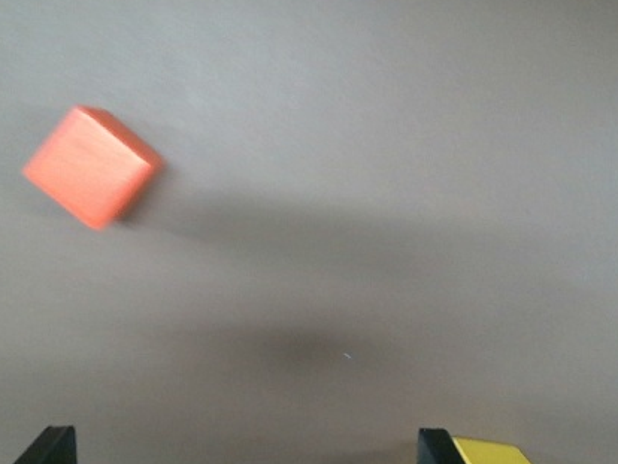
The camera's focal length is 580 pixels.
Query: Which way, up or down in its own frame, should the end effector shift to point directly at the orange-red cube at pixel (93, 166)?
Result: Up
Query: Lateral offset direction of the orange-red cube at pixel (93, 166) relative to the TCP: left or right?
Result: Left
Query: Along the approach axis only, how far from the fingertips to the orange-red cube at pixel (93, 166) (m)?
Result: Roughly 0.16 m
